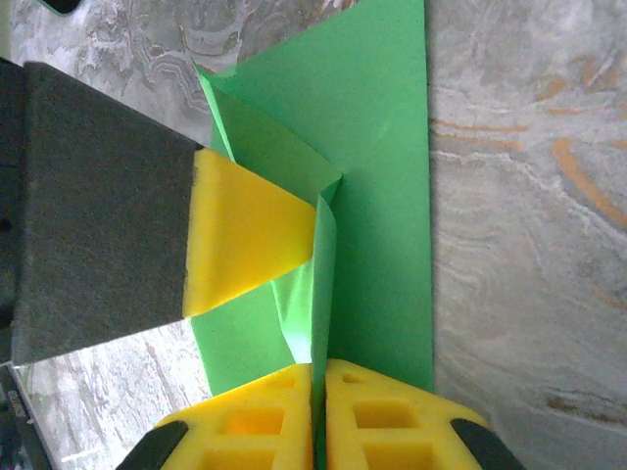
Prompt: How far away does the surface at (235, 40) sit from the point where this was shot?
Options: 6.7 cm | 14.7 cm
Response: 14.7 cm

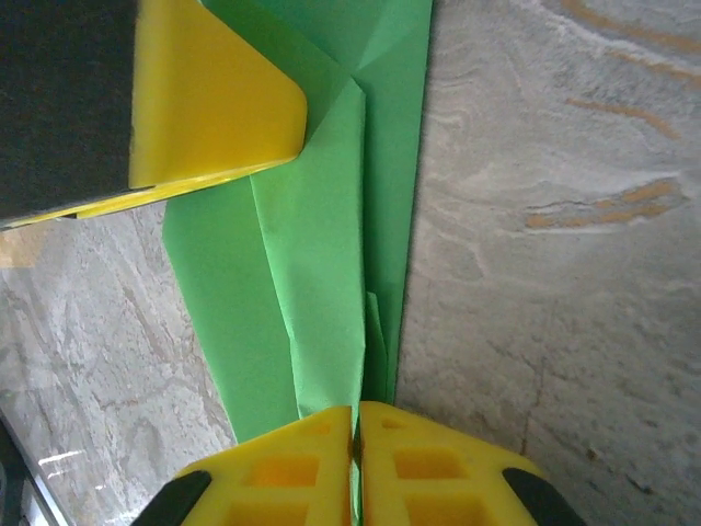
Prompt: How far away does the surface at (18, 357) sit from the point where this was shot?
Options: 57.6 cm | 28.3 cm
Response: 28.3 cm

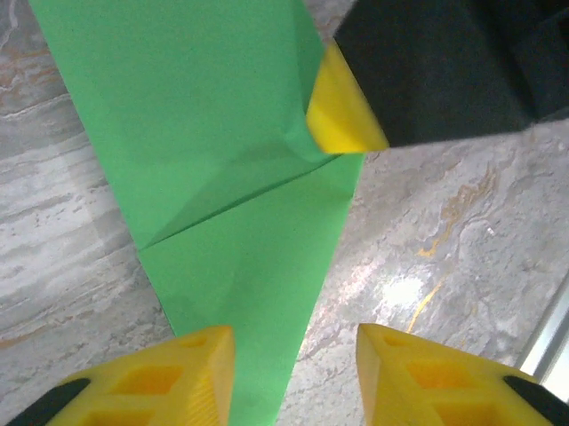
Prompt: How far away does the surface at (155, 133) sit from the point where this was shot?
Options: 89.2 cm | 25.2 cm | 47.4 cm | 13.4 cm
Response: 13.4 cm

